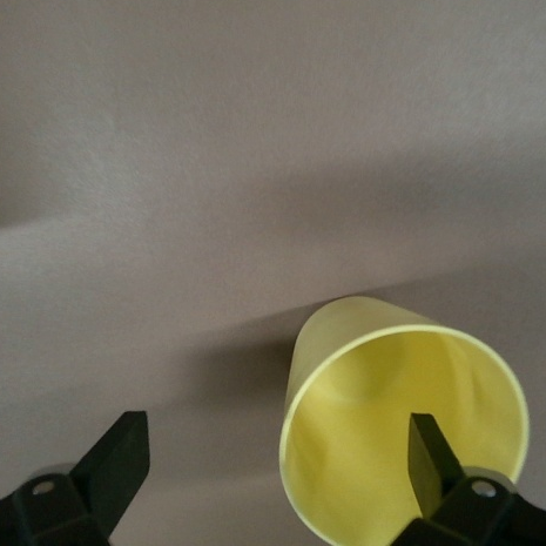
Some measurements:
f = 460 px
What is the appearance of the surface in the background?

It is a plain, greyish-beige surface with soft shadows across it.

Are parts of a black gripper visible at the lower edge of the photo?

Yes, two black gripper fingers are visible there.

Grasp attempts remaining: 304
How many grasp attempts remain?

304 grasp attempts

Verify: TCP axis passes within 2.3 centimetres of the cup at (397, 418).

no

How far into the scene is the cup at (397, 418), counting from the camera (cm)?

~20.3 centimetres

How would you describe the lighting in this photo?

Dim, with soft shadows.

